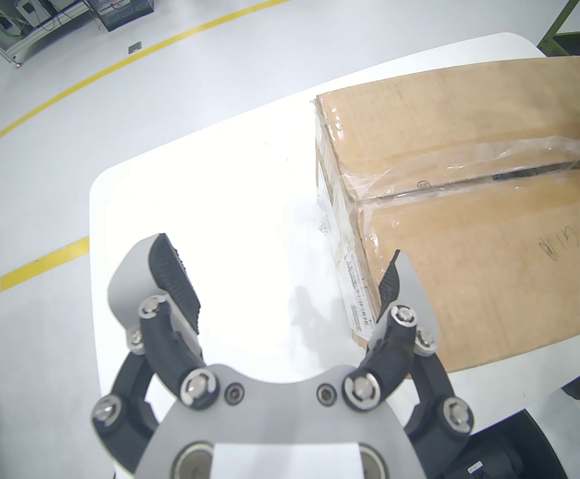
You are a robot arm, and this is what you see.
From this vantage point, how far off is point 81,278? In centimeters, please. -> Point 81,278 has a depth from the camera of 108.7 cm.
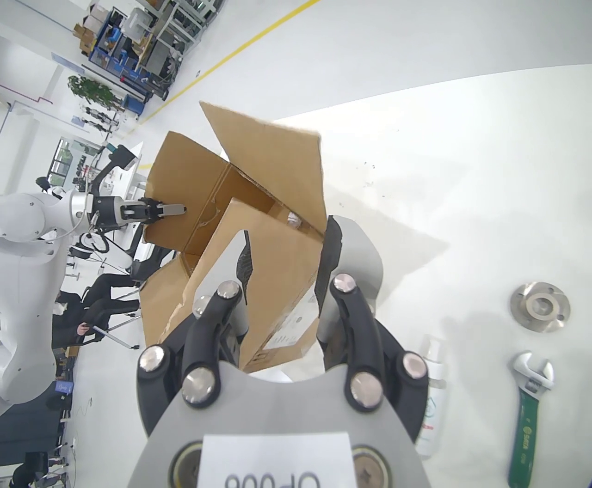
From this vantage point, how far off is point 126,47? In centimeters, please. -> Point 126,47 has a depth from the camera of 449.9 cm.
